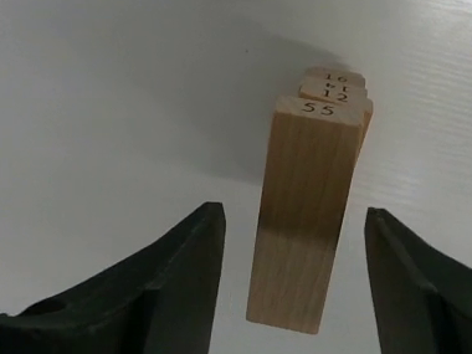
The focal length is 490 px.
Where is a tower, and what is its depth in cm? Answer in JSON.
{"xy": [306, 214], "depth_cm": 14.2}
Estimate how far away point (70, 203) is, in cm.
27.4
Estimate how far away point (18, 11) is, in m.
0.234
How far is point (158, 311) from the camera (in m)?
0.079
